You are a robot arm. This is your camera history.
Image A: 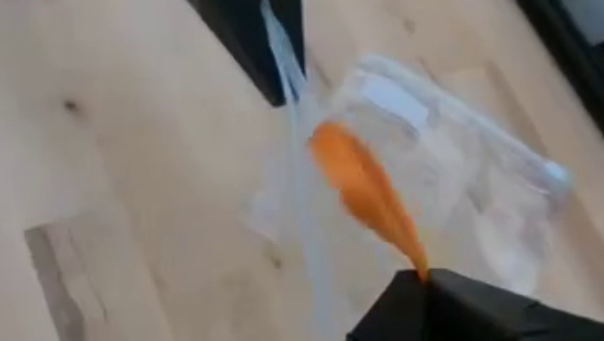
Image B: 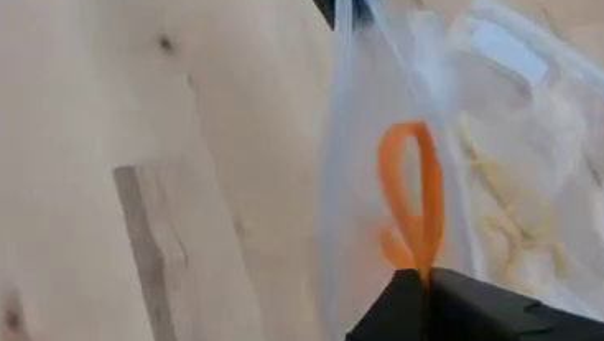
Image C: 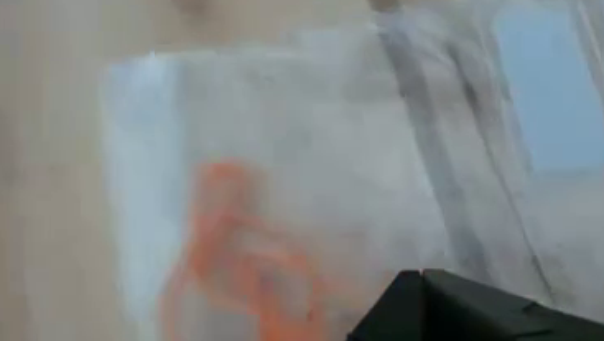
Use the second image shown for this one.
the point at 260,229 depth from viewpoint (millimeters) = 247
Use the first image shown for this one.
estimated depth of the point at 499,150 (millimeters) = 336
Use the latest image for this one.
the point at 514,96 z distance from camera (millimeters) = 150
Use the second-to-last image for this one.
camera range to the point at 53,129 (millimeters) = 259
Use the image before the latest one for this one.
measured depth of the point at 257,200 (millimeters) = 252
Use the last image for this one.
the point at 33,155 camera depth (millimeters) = 184
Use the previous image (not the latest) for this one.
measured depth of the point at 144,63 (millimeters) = 274
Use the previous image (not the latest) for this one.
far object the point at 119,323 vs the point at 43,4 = point at 43,4
